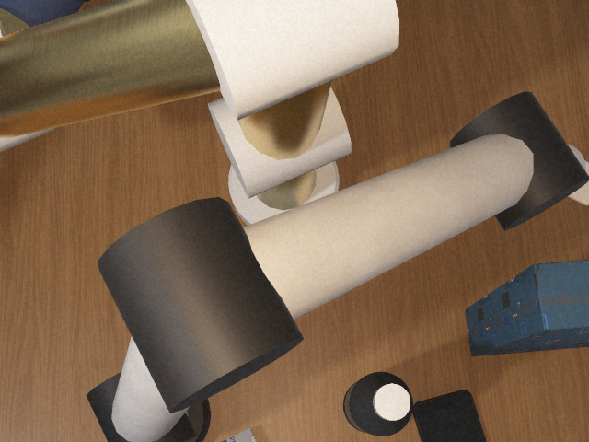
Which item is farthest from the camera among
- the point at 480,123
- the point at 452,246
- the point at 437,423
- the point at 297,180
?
the point at 452,246

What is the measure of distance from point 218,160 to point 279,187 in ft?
0.54

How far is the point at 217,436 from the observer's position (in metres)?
0.86

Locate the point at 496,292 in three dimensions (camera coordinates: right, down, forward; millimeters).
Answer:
(196, 69, 741)

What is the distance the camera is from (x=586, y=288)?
0.61 metres

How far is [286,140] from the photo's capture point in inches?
25.00

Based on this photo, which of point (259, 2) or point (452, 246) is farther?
point (452, 246)

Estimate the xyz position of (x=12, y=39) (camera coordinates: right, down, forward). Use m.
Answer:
(-0.205, -0.132, 0.556)

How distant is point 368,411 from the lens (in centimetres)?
69.2

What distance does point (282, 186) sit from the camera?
792 mm

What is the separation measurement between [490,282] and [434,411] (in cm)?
16.4

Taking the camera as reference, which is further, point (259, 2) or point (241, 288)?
point (259, 2)

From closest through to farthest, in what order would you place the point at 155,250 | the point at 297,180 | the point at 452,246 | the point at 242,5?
the point at 155,250
the point at 242,5
the point at 297,180
the point at 452,246

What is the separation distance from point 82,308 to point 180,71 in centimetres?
48.8

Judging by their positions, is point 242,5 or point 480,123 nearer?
point 242,5

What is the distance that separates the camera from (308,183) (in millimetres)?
828

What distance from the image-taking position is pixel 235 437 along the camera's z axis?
83.8 cm

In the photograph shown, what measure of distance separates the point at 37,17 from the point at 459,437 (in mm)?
606

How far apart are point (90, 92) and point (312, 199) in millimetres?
403

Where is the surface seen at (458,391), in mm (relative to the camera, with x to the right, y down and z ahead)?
(184, 191, 857)

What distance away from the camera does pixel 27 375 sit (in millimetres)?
875

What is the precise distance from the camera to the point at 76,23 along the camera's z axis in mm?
517

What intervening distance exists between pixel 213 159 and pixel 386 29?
1.684 ft
